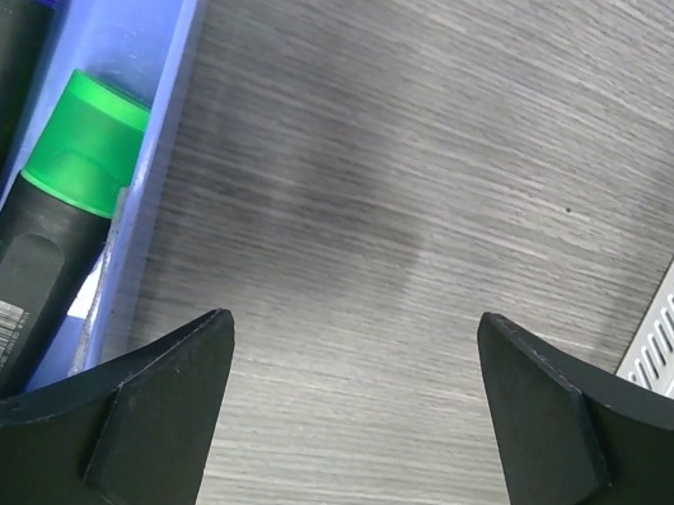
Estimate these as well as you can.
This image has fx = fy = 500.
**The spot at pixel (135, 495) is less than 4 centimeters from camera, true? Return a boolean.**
false

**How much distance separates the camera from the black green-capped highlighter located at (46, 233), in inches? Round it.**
5 inches

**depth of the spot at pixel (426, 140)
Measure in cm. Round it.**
17 centimeters

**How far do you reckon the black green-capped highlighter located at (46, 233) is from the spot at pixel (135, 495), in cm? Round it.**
8 centimeters

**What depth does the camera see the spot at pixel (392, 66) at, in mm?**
165 millimeters

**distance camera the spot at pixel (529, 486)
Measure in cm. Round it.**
10 centimeters

